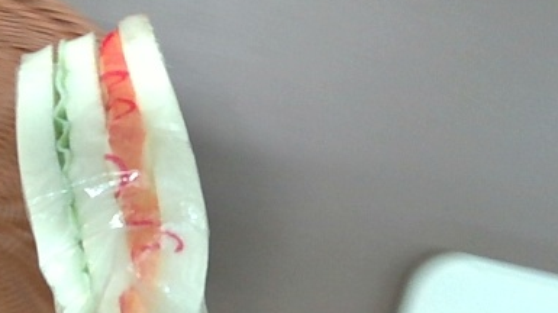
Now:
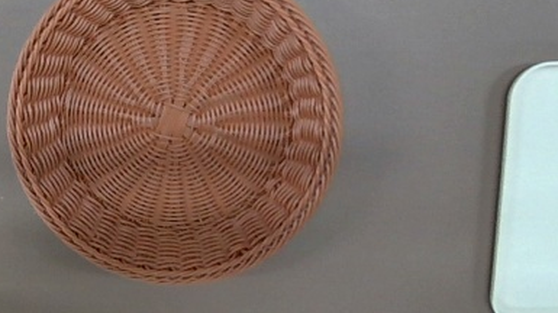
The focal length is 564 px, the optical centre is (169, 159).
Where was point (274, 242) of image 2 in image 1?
out of view
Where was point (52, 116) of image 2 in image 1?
out of view
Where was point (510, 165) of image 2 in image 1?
out of view
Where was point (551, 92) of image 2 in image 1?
[465, 290]
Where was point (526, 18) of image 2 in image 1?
[458, 190]
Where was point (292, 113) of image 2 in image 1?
hidden
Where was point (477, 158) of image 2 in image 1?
out of view
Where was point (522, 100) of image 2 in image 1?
[428, 292]
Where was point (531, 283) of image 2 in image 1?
out of view
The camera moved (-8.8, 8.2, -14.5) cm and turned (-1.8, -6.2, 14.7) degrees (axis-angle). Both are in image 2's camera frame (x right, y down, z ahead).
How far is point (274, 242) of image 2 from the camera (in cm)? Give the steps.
In image 1: out of view, so can't triangulate
Depth: about 50.9 cm
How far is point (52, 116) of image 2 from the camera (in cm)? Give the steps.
In image 1: out of view, so can't triangulate
Depth: about 53.1 cm
